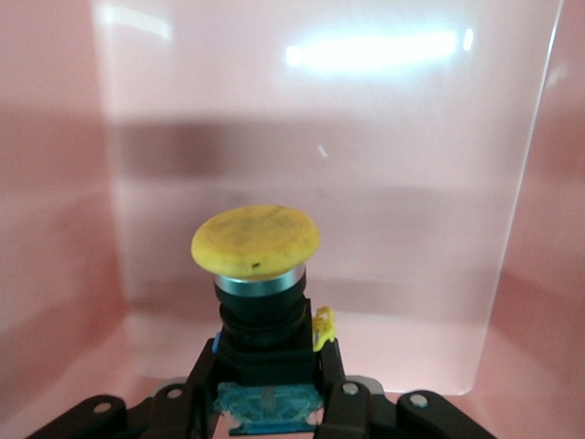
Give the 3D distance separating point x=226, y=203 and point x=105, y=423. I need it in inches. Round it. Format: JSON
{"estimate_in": 5}
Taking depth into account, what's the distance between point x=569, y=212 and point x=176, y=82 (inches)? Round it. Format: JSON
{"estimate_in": 8}
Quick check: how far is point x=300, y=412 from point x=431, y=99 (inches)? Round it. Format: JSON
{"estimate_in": 6}
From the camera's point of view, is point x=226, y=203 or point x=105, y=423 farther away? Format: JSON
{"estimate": "point x=226, y=203"}
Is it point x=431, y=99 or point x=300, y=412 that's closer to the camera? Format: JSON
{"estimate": "point x=300, y=412"}
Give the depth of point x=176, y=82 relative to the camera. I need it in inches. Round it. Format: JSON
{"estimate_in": 8}
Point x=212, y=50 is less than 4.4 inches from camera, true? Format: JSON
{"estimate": false}
